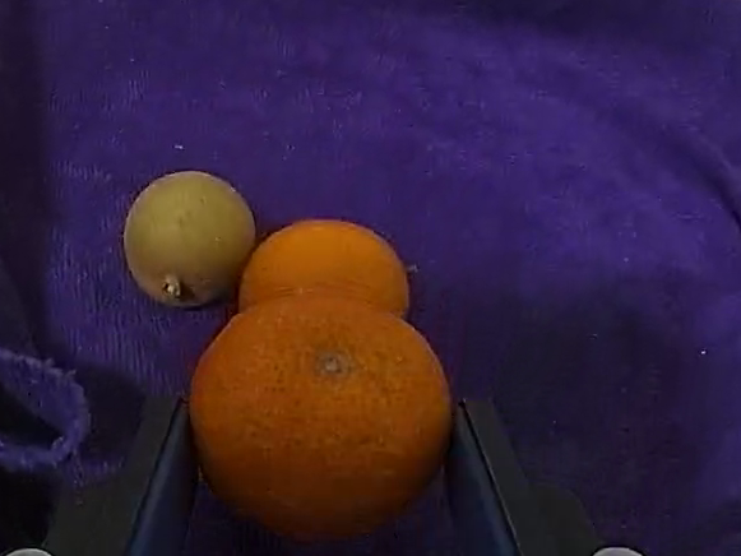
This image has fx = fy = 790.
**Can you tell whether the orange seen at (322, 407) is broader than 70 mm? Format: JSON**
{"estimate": false}

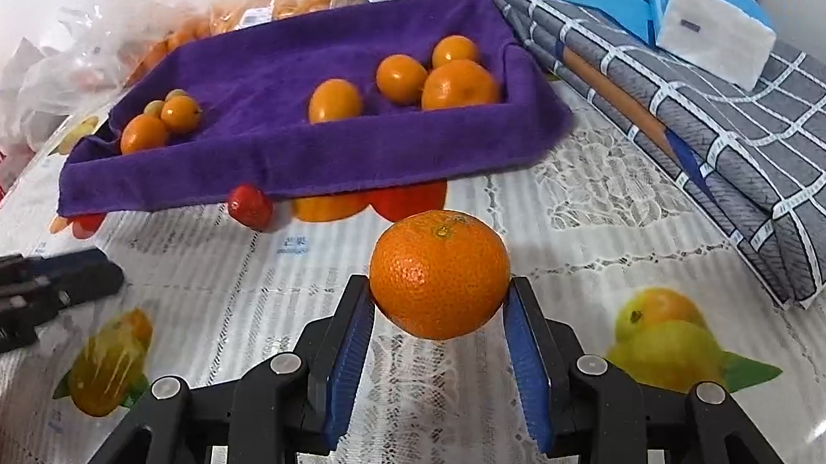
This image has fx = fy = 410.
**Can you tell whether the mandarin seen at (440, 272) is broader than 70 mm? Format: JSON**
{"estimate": false}

